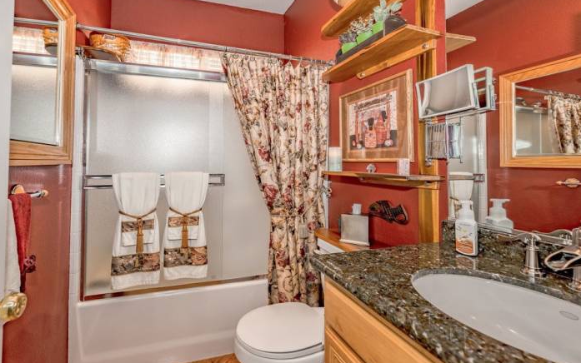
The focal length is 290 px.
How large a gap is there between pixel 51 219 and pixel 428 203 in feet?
5.68

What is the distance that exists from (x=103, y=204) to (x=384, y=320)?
172 centimetres

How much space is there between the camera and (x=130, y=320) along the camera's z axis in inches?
68.5

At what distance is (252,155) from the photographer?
1857 mm

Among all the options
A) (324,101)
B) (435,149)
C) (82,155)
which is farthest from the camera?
(324,101)

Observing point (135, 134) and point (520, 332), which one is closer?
point (520, 332)

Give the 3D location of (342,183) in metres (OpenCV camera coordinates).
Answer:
(0.34, 0.01, 1.93)

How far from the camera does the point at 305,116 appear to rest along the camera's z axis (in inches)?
76.5

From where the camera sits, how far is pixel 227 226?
1.98 metres

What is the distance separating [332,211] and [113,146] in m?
1.48

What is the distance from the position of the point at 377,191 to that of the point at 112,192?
1.57m

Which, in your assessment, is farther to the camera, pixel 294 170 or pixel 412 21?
pixel 294 170

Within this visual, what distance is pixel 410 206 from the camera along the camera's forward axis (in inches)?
53.6

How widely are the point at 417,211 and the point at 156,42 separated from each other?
90.1 inches

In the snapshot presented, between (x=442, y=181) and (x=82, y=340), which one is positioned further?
(x=82, y=340)

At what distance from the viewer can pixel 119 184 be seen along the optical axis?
1.66m

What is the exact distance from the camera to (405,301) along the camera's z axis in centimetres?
65

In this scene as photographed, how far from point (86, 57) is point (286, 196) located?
1.47 meters

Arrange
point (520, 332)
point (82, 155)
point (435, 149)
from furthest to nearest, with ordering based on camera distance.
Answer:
point (82, 155), point (435, 149), point (520, 332)

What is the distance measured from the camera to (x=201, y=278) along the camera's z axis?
1.89 metres

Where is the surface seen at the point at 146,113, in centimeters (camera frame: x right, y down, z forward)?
(-92, -43, 180)

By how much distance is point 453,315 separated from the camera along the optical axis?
2.56 feet

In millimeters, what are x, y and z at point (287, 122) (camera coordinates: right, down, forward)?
(-19, -391, 1886)
